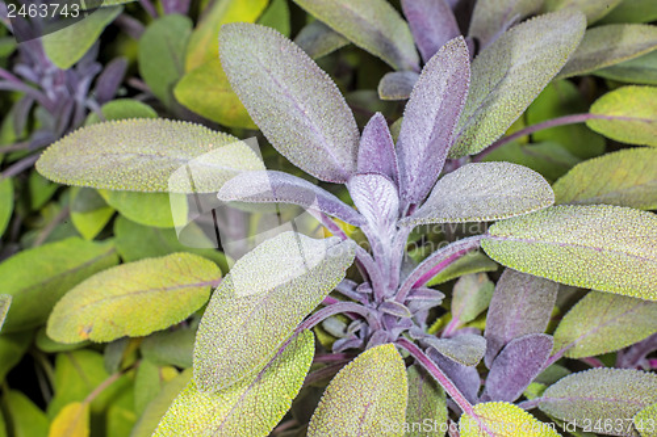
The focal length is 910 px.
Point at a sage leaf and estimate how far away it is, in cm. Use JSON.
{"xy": [147, 158], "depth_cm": 23.6}
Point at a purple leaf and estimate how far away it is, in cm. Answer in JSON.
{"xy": [432, 120], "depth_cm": 21.5}
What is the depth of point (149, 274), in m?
0.259
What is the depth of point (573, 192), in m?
0.256
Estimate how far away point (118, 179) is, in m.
0.232
